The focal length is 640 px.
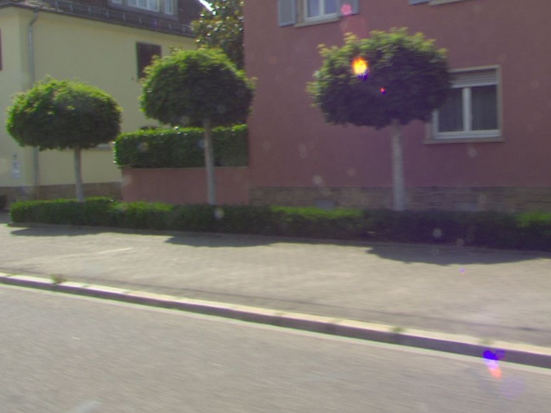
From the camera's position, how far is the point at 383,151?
1444 cm

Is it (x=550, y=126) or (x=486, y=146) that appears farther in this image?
(x=486, y=146)

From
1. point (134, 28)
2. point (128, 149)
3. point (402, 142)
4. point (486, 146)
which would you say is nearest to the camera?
point (486, 146)

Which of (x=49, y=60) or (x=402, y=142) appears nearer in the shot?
(x=402, y=142)

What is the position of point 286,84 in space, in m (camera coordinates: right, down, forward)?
(0.31, -2.95, 16.28)

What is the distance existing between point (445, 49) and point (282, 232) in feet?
16.9

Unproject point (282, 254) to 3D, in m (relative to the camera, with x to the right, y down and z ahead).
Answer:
(0.14, 0.72, 10.31)

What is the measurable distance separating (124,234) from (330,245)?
5058 mm

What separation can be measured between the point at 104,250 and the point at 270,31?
7.34 metres

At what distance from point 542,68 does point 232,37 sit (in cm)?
1034

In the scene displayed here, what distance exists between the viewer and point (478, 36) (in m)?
12.6

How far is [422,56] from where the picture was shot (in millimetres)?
10589

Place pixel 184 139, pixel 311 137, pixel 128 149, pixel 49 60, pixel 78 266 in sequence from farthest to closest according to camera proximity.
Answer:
pixel 49 60 → pixel 128 149 → pixel 184 139 → pixel 311 137 → pixel 78 266

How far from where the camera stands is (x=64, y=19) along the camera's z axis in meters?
25.2

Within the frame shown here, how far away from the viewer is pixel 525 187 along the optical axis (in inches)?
476

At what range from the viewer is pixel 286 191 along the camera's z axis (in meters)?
16.5

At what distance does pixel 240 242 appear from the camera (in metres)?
12.0

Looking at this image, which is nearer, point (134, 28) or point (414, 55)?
point (414, 55)

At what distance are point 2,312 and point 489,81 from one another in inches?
371

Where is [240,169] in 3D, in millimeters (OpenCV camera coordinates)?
(-851, -965, 17547)

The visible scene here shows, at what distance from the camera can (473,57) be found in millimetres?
12709

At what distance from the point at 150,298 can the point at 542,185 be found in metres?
7.81

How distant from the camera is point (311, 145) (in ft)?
52.0
